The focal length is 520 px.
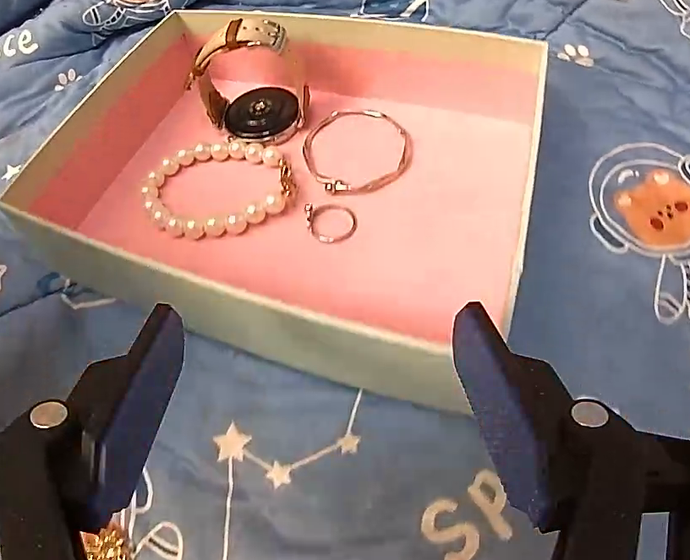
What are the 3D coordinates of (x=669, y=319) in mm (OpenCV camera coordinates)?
(122, 21, 170)

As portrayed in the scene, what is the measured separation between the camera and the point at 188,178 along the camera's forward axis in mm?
239

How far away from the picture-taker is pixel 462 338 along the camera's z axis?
0.365ft

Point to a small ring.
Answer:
(331, 224)

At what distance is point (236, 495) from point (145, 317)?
8.2 centimetres

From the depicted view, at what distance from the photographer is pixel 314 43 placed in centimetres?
23.5

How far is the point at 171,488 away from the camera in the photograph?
0.528 ft

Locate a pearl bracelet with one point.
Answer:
[210, 199]

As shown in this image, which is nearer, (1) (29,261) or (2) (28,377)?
(2) (28,377)

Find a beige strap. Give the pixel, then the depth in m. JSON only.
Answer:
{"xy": [215, 44], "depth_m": 0.207}

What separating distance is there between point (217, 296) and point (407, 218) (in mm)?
95

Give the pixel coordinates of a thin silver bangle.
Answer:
(360, 150)

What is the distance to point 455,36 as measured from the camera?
206 millimetres

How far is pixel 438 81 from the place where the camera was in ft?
0.756

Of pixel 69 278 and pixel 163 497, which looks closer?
pixel 163 497

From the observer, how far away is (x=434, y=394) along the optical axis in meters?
0.158

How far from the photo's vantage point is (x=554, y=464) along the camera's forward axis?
7.2cm

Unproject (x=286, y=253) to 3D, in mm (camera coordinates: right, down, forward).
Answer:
(-24, -11, 211)

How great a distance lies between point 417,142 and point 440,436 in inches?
5.33

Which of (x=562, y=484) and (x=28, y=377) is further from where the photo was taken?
(x=28, y=377)

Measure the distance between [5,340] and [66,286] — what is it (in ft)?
0.128
